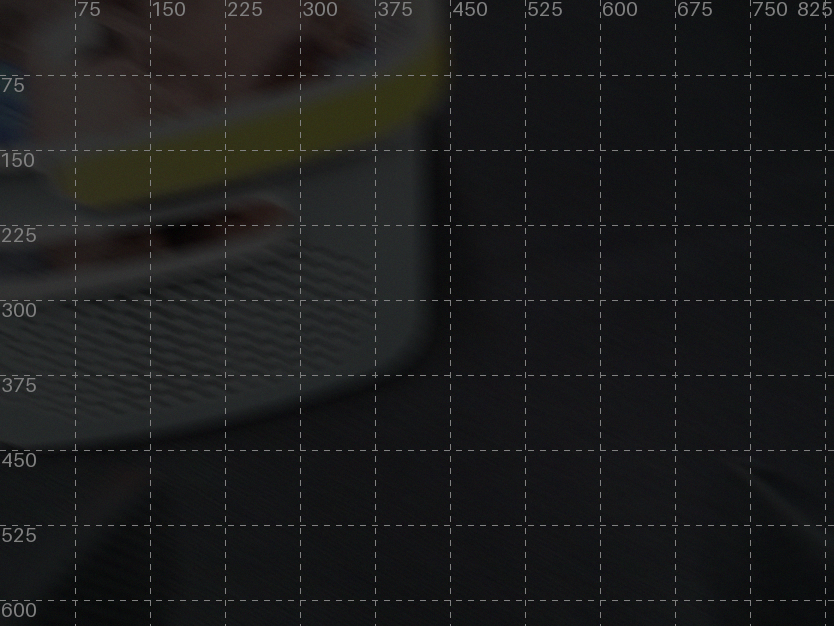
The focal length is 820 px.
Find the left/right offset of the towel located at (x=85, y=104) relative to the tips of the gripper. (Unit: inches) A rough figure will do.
Maybe 7 in to the left.
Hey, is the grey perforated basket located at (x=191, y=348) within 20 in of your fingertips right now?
Yes.
